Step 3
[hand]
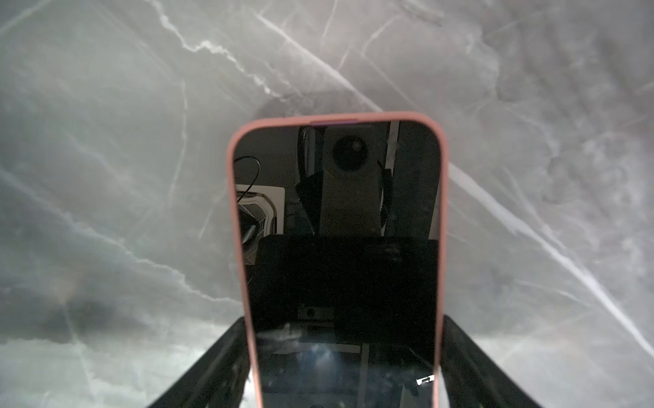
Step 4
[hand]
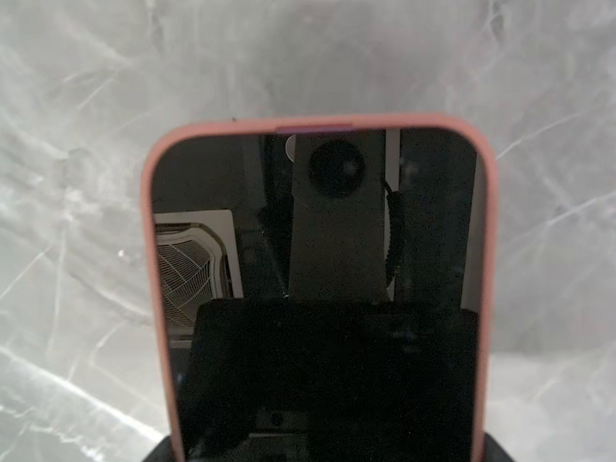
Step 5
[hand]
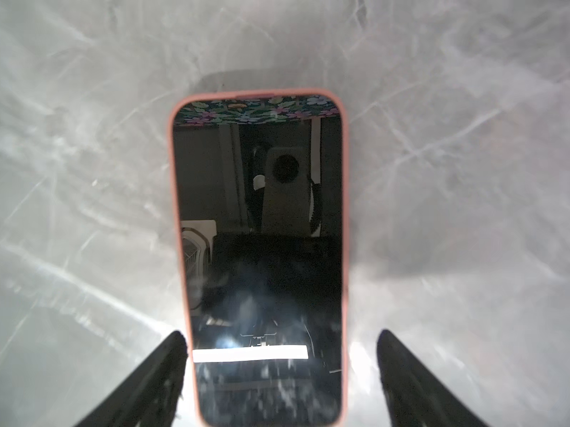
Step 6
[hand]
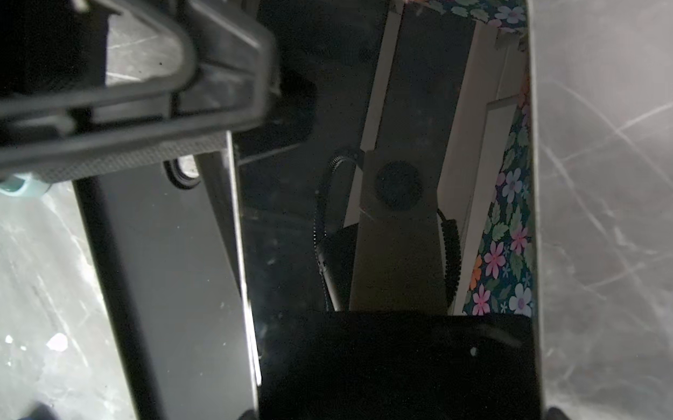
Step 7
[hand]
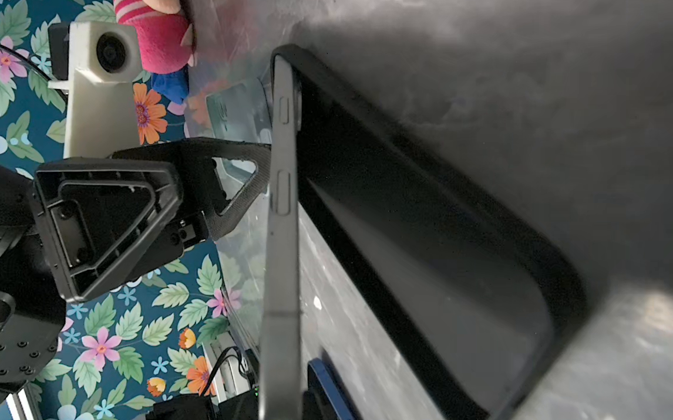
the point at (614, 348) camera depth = 9.2 cm
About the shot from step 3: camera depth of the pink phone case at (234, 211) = 8.3 cm
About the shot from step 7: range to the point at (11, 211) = 22.0 cm
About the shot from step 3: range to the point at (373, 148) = 7.7 cm
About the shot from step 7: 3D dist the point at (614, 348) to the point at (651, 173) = 3.6 cm
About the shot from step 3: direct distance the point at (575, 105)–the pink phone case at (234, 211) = 12.9 cm
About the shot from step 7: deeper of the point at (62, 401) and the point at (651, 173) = the point at (62, 401)
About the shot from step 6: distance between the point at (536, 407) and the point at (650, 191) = 8.1 cm
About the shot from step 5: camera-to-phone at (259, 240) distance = 11.0 cm
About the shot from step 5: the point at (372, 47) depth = 10.3 cm
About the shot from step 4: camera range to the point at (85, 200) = 12.2 cm
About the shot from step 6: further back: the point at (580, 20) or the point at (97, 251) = the point at (97, 251)
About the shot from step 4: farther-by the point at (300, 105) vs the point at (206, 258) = 3.2 cm
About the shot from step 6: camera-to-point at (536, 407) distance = 7.5 cm
